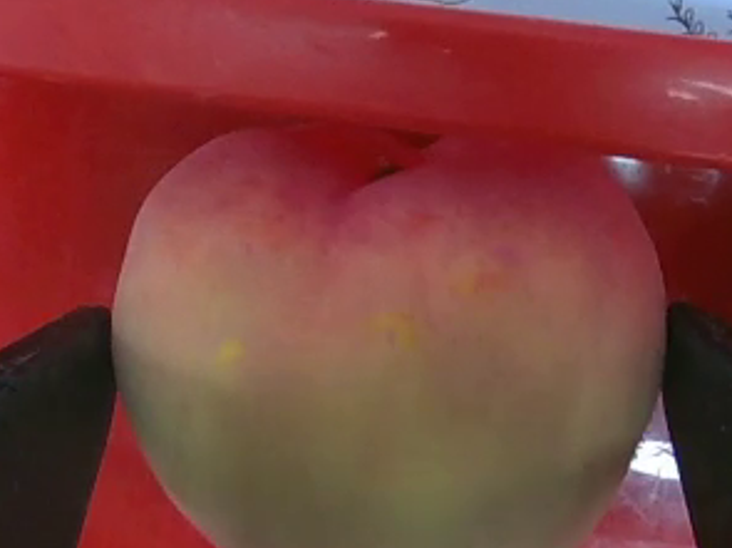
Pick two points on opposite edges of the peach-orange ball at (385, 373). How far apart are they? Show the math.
Physical span ≈ 7.4 cm
Opposite edges: (115, 350), (656, 398)
Span in the image = √((656 − 115)² + (398 − 350)²) = 543 px
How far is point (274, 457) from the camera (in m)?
0.121
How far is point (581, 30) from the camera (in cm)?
10.2
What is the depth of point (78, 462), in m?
0.132
